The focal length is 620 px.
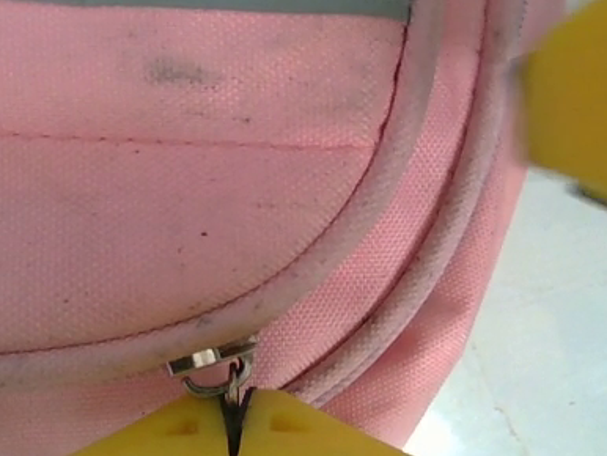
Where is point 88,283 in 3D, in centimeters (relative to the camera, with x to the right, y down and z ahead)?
(-2.9, 0.8, 8.2)

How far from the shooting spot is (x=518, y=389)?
239 mm

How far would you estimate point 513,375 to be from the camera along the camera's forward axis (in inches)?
9.38

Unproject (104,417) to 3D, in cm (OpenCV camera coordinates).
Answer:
(-3.0, 2.8, 9.1)

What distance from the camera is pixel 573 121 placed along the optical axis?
0.07 meters

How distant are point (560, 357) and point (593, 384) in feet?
0.06

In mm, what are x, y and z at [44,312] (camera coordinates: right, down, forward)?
(-34, 11, 80)

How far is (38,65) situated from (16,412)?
49 mm

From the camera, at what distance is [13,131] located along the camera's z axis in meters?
0.08

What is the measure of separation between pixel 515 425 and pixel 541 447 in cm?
1.4

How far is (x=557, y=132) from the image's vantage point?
7.4 cm

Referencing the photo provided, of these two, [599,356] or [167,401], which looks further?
[599,356]

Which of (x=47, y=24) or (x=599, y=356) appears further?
(x=599, y=356)

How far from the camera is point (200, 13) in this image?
86 millimetres

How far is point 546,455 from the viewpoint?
0.24m

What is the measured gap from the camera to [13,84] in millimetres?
78

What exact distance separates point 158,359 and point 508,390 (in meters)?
0.18

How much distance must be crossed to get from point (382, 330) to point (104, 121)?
0.06 meters

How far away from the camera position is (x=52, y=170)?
80mm

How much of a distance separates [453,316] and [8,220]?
8.6cm

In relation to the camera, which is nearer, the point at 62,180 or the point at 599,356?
the point at 62,180
